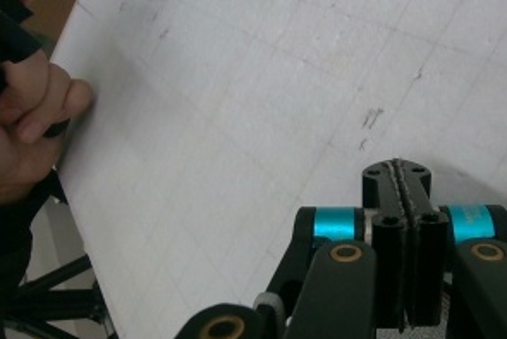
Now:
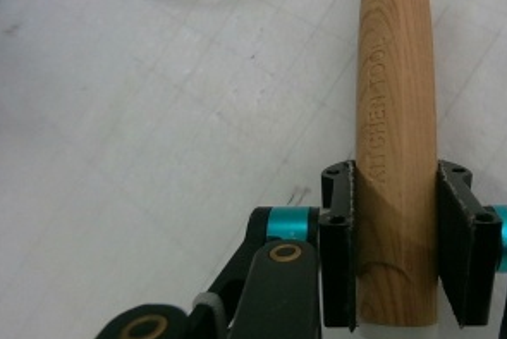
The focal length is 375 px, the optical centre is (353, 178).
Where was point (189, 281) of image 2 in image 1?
[278, 208]
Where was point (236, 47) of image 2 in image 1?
[319, 0]
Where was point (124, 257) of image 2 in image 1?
[231, 193]
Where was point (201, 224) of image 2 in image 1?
[289, 157]
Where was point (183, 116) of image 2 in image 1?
[276, 68]
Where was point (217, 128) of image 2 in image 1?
[303, 72]
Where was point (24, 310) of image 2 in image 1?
[164, 243]
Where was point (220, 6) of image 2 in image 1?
out of view
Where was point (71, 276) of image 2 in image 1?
[194, 213]
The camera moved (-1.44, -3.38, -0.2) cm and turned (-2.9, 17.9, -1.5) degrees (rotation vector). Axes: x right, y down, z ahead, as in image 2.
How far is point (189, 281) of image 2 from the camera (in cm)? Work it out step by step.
In image 1: (278, 208)
Lens distortion: small
With the camera's turn undone = (278, 208) rotated by (2.9, -17.9, 1.5) degrees = (143, 187)
Disparity in y = 187 − 281 = -94 px
Pixels from centre = 187 − 178 = 9 px
Depth = (focal length × move down − pixels from centre × move ahead) / disparity = (375 × (-3.38) − 9 × (-0.2)) / (-94) = (-1267.5 − (-1.8)) / (-94) = -1265.7 / (-94) = 13.5 cm
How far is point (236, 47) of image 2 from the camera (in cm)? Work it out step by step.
In image 1: (319, 0)
Lens distortion: small
With the camera's turn undone = (319, 0) rotated by (2.9, -17.9, 1.5) degrees = (196, -42)
Disparity in y = -42 − 47 = -89 px
Pixels from centre = -42 − 178 = -220 px
Depth = (focal length × move down − pixels from centre × move ahead) / disparity = (375 × (-3.38) − (-220) × (-0.2)) / (-89) = (-1267.5 − 44) / (-89) = -1311.5 / (-89) = 14.7 cm
